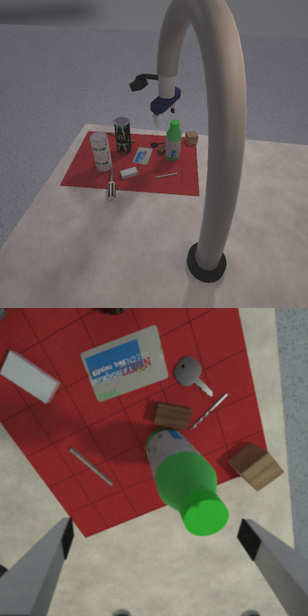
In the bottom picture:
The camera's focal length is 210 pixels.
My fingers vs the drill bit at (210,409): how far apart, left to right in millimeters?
right 84
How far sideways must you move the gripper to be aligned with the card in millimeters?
left 17
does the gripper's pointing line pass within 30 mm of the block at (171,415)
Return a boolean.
false
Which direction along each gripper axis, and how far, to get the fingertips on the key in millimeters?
right 56; up 71; forward 172
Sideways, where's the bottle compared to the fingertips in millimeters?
right 28
